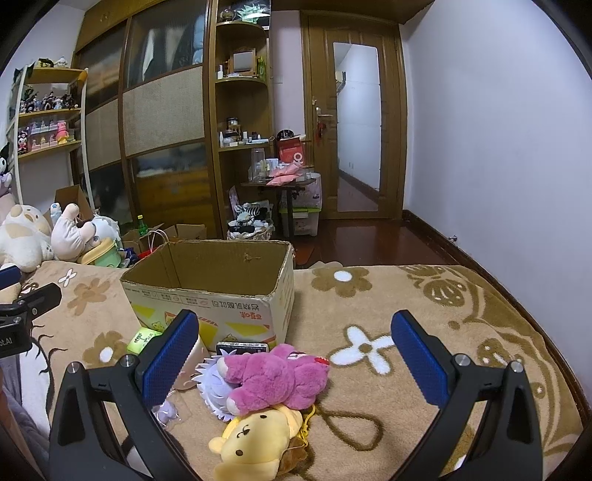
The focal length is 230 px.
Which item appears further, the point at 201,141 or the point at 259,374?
the point at 201,141

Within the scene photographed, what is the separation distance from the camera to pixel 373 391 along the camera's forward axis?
0.219 meters

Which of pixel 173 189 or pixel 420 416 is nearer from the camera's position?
pixel 420 416

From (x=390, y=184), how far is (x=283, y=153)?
1.009 m

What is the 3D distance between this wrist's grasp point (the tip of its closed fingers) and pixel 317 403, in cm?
16.8

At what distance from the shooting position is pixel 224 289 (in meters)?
0.410

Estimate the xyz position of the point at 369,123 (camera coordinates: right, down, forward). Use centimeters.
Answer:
(64.1, -105.3, 169.9)

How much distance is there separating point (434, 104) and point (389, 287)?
5.566 ft

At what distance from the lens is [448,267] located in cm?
46.5

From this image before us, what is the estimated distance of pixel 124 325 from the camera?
322mm

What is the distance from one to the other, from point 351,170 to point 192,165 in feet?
4.289

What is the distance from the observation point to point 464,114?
0.969m

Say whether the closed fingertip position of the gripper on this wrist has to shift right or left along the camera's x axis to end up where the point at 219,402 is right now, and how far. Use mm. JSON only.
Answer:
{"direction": "left", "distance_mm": 79}

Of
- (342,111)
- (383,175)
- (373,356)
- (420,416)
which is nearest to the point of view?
(420,416)

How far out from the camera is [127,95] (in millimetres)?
966

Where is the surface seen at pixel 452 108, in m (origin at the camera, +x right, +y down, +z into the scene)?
(1.076, -0.940, 1.074)

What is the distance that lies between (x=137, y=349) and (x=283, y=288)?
0.236 m

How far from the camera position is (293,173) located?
44.74 inches

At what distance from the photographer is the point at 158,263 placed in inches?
14.22

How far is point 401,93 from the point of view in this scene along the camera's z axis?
153.2 cm

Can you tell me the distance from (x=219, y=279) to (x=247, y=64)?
146.8 cm

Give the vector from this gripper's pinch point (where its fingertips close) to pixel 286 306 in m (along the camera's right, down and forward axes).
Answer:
(-0.013, 0.049, 0.186)

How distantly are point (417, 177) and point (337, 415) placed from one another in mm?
2017

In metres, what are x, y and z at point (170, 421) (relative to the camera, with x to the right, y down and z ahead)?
(-0.149, 0.209, 0.179)

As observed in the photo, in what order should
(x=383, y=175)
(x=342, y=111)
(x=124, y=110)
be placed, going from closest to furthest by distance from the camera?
(x=124, y=110)
(x=342, y=111)
(x=383, y=175)

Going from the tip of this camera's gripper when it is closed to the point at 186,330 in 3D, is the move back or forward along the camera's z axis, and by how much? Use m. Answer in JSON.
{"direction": "back", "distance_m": 0.039}

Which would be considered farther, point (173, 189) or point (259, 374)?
point (173, 189)
